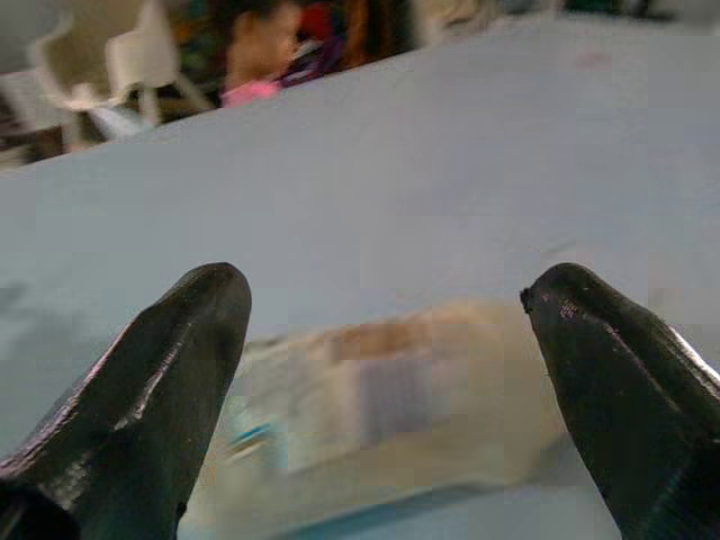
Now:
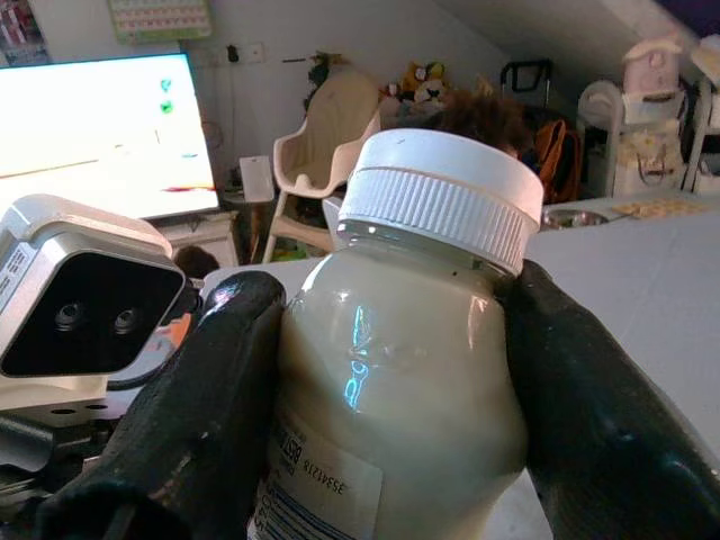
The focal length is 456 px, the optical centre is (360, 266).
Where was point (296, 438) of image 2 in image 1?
moved
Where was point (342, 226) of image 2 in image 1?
moved
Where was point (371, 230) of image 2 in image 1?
out of view
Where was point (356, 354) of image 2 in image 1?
out of view
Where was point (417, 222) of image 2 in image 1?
out of view
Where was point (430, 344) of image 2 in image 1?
out of view
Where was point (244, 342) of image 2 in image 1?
on the gripper
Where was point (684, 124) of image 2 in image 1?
out of view
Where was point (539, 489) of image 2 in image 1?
on the gripper
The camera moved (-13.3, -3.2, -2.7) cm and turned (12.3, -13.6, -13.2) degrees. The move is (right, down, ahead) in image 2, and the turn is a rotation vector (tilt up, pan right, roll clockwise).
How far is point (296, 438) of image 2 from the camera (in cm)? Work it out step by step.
Match in image 1: it moved, so can't triangulate
Depth by eye ≈ 7.5 cm
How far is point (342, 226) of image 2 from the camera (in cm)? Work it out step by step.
Match in image 1: it moved, so can't triangulate
Depth by eye ≈ 8.5 cm
